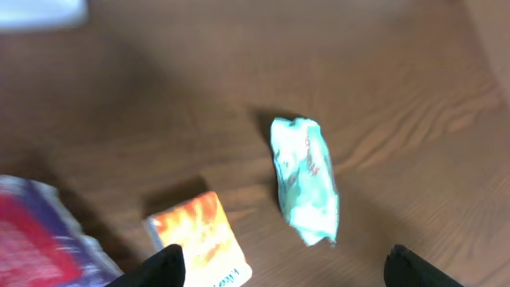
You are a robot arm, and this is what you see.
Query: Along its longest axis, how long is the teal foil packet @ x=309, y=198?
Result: 11.7cm
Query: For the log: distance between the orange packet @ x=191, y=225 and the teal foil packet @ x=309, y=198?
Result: 10.3cm
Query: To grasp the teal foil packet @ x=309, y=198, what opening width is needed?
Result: 5.1cm
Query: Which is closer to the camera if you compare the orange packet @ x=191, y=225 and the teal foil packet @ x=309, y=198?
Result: the orange packet
